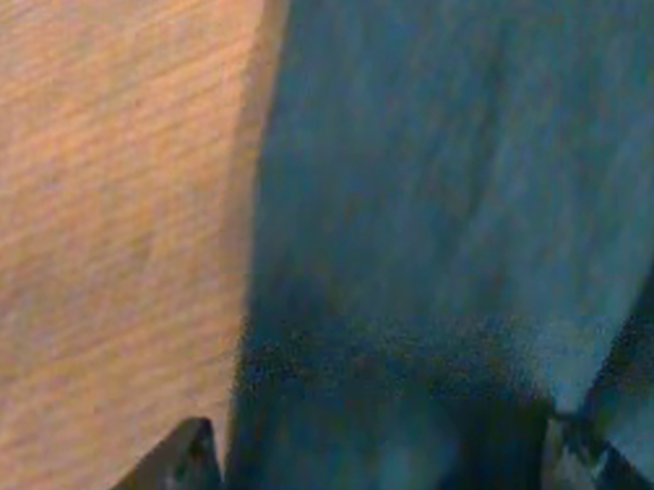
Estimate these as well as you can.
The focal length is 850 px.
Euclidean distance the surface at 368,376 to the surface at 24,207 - 51 mm
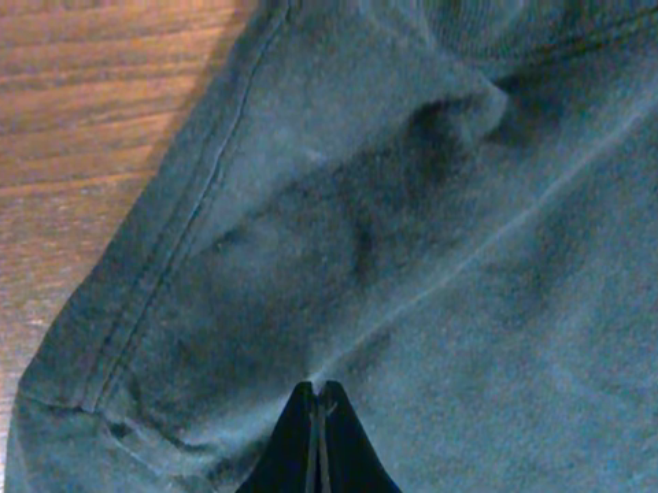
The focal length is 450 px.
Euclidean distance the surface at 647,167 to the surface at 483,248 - 47 mm
